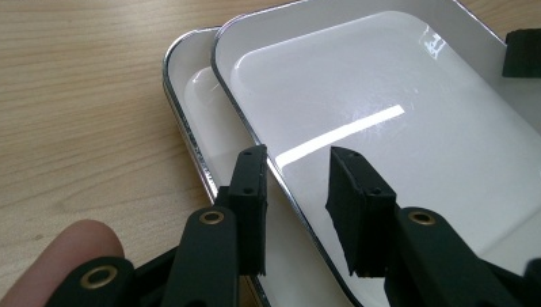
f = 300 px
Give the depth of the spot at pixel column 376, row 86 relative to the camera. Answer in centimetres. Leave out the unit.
16.8
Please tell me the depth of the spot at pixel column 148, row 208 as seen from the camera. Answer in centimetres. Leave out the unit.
11.5
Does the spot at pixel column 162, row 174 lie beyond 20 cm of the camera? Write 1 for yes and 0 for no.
0
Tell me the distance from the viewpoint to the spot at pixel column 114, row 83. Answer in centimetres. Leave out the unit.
13.9
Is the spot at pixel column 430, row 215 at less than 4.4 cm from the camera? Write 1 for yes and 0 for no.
0
